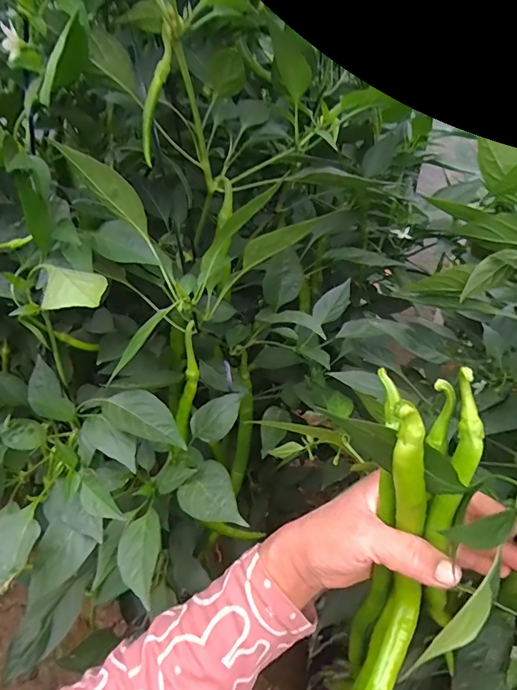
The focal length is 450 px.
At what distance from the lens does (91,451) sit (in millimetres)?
331

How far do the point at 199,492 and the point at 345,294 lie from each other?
220mm

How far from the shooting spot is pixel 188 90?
0.299 m

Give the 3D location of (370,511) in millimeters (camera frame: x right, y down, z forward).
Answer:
(68, 101, 272)

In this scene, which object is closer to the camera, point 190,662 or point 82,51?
point 82,51

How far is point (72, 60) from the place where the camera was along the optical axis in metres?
0.228

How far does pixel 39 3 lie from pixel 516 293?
35.2 cm

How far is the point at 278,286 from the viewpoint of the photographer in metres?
0.386

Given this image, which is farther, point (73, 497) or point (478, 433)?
point (73, 497)

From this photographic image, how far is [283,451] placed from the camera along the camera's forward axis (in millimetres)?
371

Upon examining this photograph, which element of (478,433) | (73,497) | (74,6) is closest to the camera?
(478,433)

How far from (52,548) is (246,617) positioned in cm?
13.6

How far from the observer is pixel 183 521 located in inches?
20.76

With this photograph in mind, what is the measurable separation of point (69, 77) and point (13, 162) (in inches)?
2.21

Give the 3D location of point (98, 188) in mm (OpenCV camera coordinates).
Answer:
(-94, -92, 264)

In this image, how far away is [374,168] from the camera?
0.506 m

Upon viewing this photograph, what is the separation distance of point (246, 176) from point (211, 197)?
0.108 ft

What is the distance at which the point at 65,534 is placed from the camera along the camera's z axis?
0.299m

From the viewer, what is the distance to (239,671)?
0.975ft

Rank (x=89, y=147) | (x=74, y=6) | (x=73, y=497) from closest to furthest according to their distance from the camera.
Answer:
(x=74, y=6)
(x=73, y=497)
(x=89, y=147)

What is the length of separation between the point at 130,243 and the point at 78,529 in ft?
0.639

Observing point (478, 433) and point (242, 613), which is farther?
point (242, 613)

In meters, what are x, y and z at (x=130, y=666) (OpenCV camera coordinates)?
(-0.086, 0.216, 0.302)
